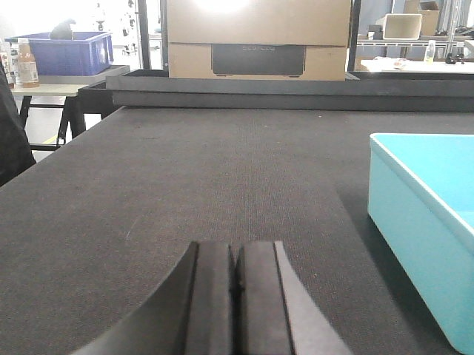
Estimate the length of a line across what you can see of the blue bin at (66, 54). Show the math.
Actual span ≈ 13.4 cm
Edge pixels: (66, 40), (66, 75)
Span in the image = 75 - 40 = 35 px
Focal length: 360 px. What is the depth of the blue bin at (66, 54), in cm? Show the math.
Distance from the camera = focal length × actual span / span in the image = 360 × 13.4 / 35 = 137.8 cm
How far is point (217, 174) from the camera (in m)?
0.56
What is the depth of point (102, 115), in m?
1.35
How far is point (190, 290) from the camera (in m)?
0.08
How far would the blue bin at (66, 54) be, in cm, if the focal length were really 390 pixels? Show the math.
Distance from the camera = focal length × actual span / span in the image = 390 × 13.4 / 35 = 149.3 cm
